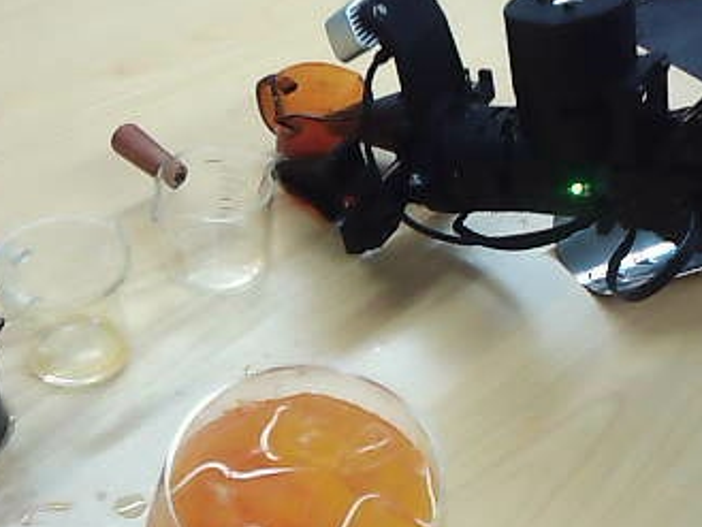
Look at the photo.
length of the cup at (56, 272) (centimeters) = 8.1
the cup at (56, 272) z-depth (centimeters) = 48.0
